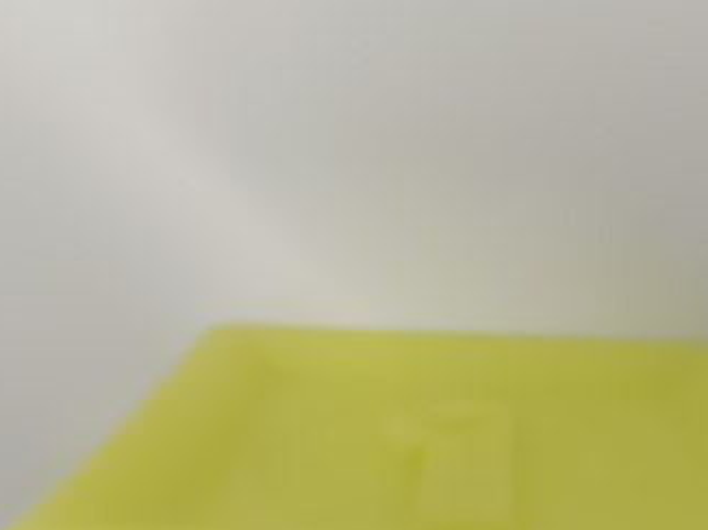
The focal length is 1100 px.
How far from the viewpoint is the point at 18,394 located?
0.370ft

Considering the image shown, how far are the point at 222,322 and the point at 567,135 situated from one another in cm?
3.8

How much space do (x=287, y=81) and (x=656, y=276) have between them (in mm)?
40

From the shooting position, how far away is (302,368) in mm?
103

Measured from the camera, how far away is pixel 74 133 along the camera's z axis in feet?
0.353

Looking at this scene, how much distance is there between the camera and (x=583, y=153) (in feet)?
0.340

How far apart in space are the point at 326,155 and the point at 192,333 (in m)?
0.022

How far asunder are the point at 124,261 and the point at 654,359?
0.171 ft

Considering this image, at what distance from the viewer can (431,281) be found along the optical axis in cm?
10.7

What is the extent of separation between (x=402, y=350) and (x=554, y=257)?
1.7 cm

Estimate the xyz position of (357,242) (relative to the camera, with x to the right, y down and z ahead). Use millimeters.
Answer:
(0, -2, 107)

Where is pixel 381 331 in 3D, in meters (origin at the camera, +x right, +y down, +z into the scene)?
(0.003, 0.006, 0.108)

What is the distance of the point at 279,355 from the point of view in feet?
0.344

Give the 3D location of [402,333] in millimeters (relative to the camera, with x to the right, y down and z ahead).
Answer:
(5, 7, 107)

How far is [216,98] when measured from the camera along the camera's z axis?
10.6 centimetres

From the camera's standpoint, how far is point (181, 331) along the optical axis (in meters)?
0.110

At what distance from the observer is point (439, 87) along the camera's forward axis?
0.104 m
